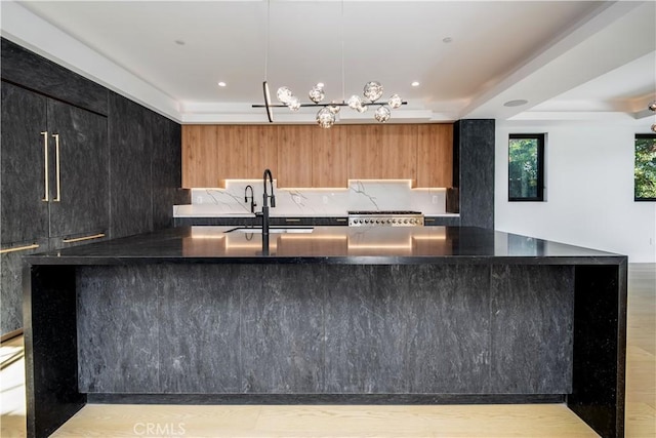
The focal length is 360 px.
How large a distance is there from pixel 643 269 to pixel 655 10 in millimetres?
5071

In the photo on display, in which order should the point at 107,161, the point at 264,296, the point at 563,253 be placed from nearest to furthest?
1. the point at 563,253
2. the point at 264,296
3. the point at 107,161

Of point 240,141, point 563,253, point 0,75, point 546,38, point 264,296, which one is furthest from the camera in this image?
point 240,141

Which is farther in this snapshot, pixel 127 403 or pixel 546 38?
pixel 546 38

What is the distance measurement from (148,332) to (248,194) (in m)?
4.13

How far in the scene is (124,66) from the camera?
3979 mm

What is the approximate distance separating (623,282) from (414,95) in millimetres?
3995

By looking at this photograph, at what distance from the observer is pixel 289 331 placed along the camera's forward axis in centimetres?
201

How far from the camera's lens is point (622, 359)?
5.56 feet

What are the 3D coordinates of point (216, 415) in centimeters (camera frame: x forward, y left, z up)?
(197, 61, -108)

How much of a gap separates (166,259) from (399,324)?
126 cm

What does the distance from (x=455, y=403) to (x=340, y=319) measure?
2.71 ft

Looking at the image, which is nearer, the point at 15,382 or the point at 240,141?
the point at 15,382

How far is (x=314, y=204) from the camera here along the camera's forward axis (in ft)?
19.8

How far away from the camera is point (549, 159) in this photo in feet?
20.2

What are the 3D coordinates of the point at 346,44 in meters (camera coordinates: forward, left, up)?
(3.38, -0.18, 1.64)

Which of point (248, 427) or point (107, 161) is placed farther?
point (107, 161)

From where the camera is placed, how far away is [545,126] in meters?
6.00

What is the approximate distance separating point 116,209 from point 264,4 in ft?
9.07

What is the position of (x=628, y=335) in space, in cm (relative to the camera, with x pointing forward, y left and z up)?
(312, -261, -101)

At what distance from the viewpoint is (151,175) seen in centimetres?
477

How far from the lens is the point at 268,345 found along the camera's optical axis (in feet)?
6.61

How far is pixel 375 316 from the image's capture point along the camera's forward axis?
6.61ft
